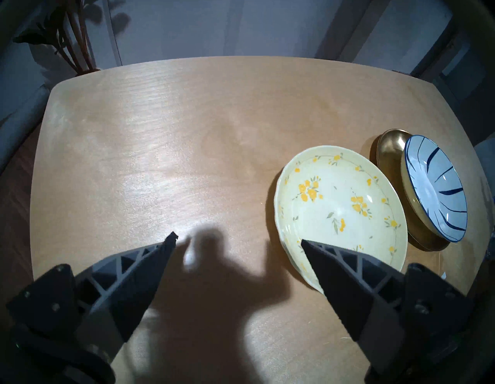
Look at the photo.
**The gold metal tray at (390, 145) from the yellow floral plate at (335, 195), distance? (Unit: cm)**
around 19.2 cm

